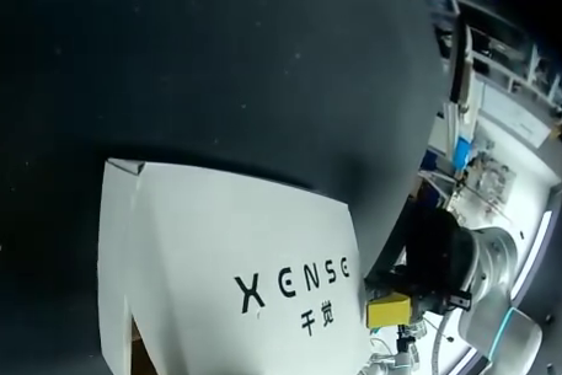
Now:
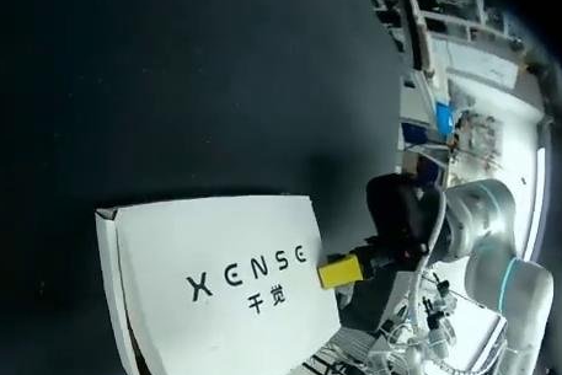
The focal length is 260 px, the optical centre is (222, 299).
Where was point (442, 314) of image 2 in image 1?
[412, 339]
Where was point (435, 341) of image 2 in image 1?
[401, 364]
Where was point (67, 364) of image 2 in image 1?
[28, 350]
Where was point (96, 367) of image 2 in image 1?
[63, 356]
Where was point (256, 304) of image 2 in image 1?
moved
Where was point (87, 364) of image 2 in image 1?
[53, 352]
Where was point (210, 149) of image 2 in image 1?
[259, 120]
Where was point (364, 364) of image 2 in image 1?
hidden
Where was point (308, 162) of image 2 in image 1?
[345, 165]
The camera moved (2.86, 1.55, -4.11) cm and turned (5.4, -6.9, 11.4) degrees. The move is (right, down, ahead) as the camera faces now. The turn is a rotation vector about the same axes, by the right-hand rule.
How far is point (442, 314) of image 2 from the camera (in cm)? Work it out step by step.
In image 1: (412, 339)
Lens distortion: too large to triangulate
Estimated depth ≈ 104.6 cm
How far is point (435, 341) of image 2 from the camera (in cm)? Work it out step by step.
In image 1: (401, 364)
Lens distortion: too large to triangulate
Estimated depth ≈ 101.7 cm
